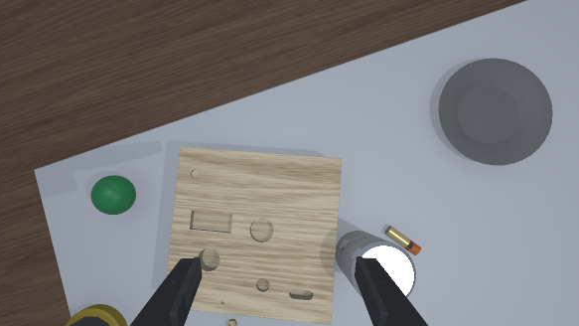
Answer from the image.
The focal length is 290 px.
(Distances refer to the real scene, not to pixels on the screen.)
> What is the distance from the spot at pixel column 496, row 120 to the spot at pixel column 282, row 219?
about 34.1 cm
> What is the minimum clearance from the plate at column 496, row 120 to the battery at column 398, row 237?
about 13.8 cm
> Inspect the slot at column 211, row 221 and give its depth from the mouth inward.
about 1.1 cm
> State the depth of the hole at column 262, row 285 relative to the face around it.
about 1.0 cm
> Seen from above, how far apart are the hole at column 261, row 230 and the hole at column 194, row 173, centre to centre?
about 11.4 cm
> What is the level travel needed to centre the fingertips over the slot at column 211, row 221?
about 9.7 cm
